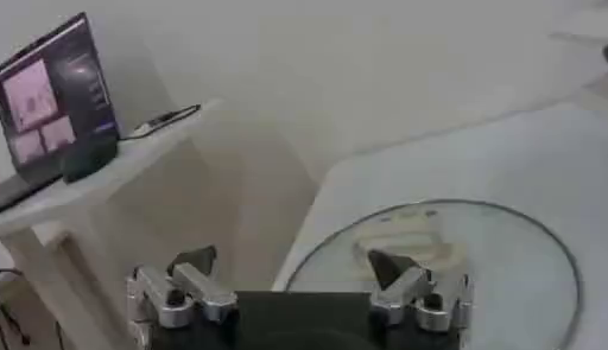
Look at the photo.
Is the laptop at 52,100 at less than 38 cm from the camera? Reply YES or NO.
NO.
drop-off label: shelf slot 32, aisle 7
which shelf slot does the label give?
Slot 32
Which of point 458,19 or the lid at 491,285 is the shorter distance from the camera?
The lid at 491,285.
Let me know the depth of point 539,165. I need it in centimeters.
51.2 cm.
Could you estimate how far point 576,45 is from the camera, in centimeters?
60.7 cm.
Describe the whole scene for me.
A two-fingered gripper with metal linkages and black tips sits at the bottom of the view, facing a white table. On the table is a large round, see-through item with a dark rim, with a pale beige object showing inside its outline. To the left, an open laptop with a lit screen stands on a white surface next to a dark object and a cable, with a plain pale wall behind.
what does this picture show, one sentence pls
A robot gripper's view of a white table with a large round transparent item on it, plus an open laptop on another white surface to the left.
